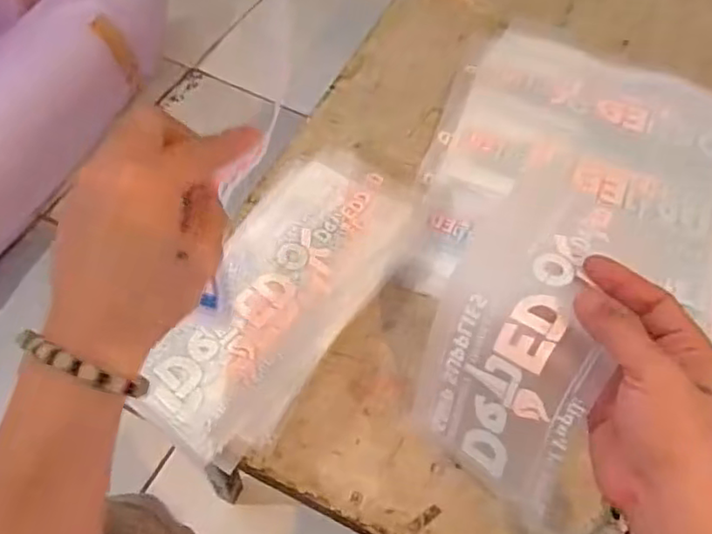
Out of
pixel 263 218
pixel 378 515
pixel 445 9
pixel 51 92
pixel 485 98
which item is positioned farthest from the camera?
pixel 51 92

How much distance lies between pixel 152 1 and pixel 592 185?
0.826 metres

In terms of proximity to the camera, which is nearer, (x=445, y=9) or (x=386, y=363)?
(x=386, y=363)

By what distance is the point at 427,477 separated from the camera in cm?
44.7

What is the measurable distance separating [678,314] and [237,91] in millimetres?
1002

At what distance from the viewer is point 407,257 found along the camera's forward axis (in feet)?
1.789

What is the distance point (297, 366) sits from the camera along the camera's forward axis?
48.3 cm

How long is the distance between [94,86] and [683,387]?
0.954 meters

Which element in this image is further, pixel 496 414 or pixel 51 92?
pixel 51 92

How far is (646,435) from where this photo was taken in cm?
33.5

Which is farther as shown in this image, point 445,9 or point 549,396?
point 445,9

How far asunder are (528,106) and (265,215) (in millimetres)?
287

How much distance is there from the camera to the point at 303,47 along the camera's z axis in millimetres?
1321

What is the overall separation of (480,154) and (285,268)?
220 mm

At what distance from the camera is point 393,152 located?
0.602m

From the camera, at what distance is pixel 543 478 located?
0.391 m

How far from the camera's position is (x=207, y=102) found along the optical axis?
1.191m

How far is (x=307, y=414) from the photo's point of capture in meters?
0.465

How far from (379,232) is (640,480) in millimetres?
289

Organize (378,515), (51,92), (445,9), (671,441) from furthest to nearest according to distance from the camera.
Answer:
1. (51,92)
2. (445,9)
3. (378,515)
4. (671,441)

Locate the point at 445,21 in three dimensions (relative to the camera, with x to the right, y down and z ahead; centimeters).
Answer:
(9.6, -26.6, 70.4)

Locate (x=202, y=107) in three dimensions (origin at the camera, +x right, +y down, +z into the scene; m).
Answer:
(-0.284, -0.295, 1.184)

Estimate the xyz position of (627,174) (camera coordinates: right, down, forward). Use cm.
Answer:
(25.2, -8.6, 61.2)
